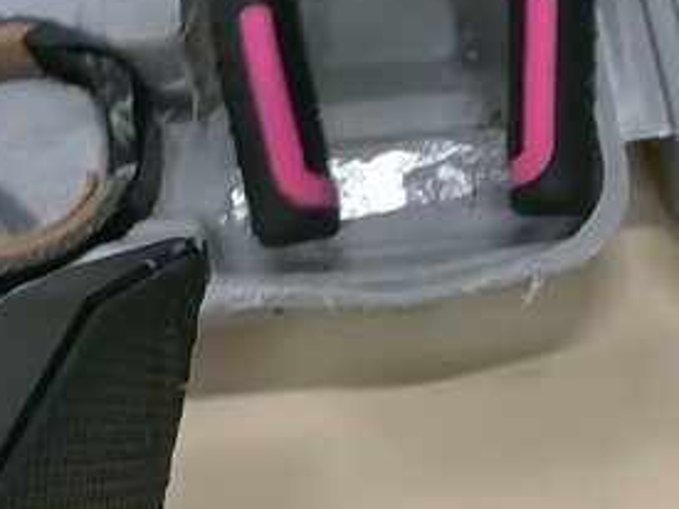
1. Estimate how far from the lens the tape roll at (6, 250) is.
14.1 cm
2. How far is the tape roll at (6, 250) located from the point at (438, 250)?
6.1 cm
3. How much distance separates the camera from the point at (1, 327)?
7.8 cm
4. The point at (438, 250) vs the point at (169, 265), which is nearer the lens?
The point at (169, 265)
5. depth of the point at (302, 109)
12.9 cm
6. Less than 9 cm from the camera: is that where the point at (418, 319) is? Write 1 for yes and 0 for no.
0
